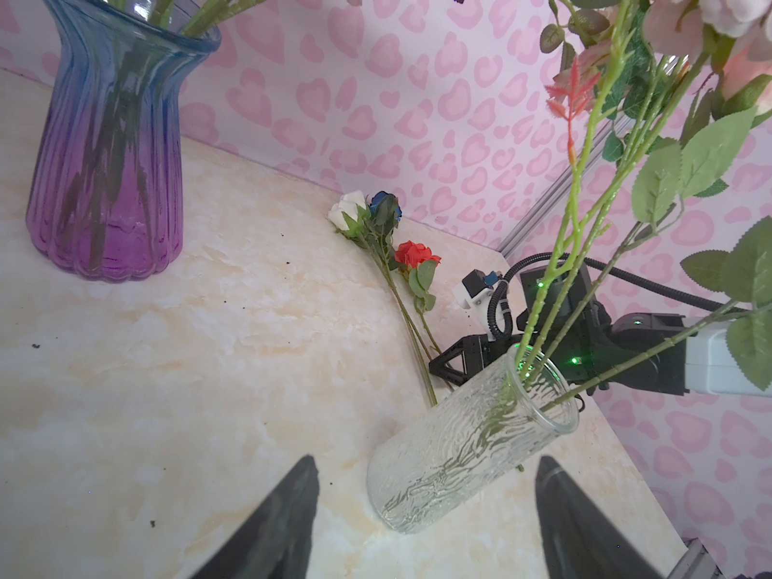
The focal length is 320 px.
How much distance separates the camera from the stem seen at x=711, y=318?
21.7 centimetres

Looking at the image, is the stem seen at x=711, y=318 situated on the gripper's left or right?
Right

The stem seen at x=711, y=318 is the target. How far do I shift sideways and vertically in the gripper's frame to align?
Right 19.6 centimetres, down 2.6 centimetres

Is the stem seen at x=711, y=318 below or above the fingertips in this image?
Above

